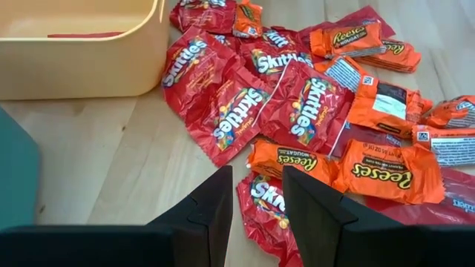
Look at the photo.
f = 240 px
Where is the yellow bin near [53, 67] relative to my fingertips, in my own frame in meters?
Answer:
0.150 metres to the left, then 0.043 metres up, then 0.089 metres forward
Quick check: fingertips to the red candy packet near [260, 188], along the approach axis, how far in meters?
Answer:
0.063 metres
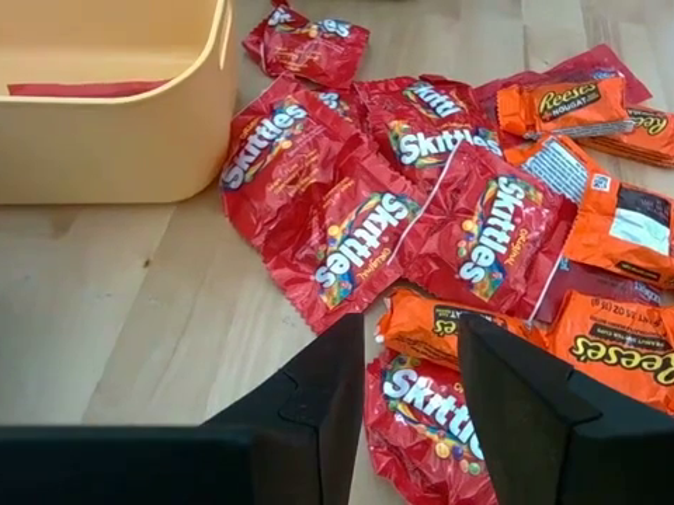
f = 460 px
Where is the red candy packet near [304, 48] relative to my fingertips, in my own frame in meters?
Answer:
0.057 metres to the left, then 0.082 metres up, then 0.216 metres forward
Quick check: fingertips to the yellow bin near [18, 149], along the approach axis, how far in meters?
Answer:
0.087 metres
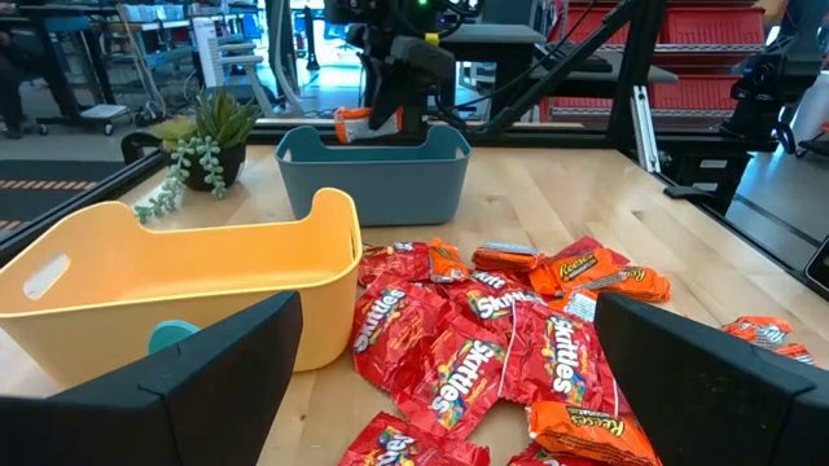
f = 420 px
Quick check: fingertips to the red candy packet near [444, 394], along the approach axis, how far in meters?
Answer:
0.109 metres
